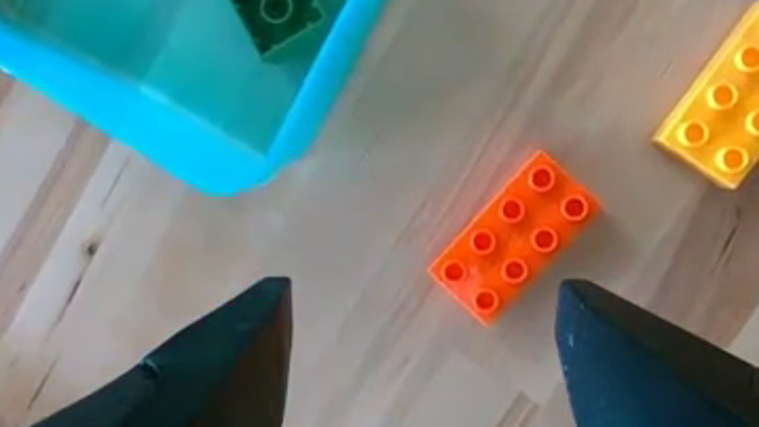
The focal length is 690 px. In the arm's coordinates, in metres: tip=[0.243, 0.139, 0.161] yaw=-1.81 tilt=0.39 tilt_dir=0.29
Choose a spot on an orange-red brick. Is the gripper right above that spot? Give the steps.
Orange-red brick: at (514, 237)
Spot straight below the gripper: (486, 239)
Offset right in the image ≈ 0.010 m
Offset up in the image ≈ 0.000 m
Image right, in the arm's axes = (cos(yaw), sin(yaw)) = (cos(-1.81), sin(-1.81)) = (-0.237, -0.972)
Image up, in the arm's axes = (-sin(yaw), cos(yaw)) = (0.972, -0.237)
Move = offset right · image right + offset up · image up = 0.010 · (-0.237, -0.972) + 0.000 · (0.972, -0.237) = (-0.002, -0.010) m
Goal = tip + move = (0.243, 0.139) + (-0.002, -0.010) = (0.241, 0.129) m
Length of the move = √((-0.002)² + (-0.010)²) = 0.010 m
Lined up (within 0.02 m)? 0.010 < 0.02, so yes
